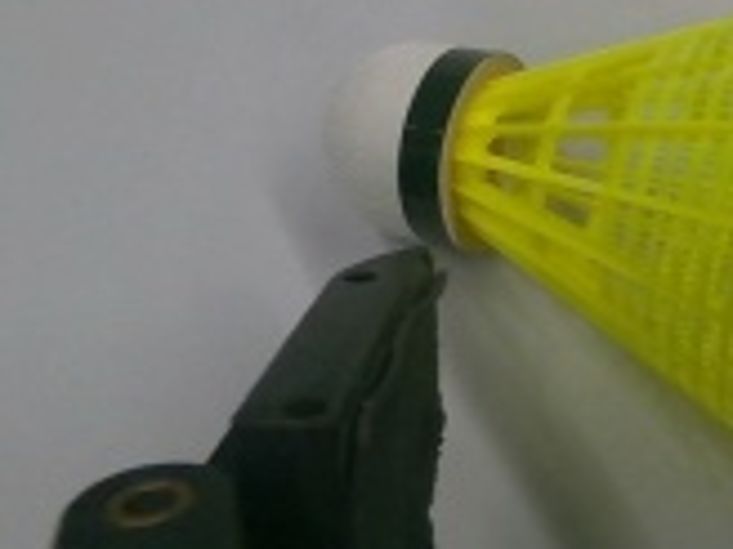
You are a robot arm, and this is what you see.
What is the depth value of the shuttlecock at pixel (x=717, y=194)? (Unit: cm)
The estimated depth of the shuttlecock at pixel (x=717, y=194) from the camera is 9.3 cm.
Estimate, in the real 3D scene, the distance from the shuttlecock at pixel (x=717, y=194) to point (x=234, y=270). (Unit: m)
Between the shuttlecock at pixel (x=717, y=194) and point (x=234, y=270), the distance is 0.075 m.
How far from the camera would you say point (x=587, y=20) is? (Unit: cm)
The camera is separated from point (x=587, y=20) by 15.4 cm.
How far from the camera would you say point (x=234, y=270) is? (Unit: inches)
Point (x=234, y=270) sits 5.7 in from the camera.
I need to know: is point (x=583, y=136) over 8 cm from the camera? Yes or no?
Yes
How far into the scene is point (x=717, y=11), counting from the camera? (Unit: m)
From the lens, point (x=717, y=11) is about 0.152 m away.
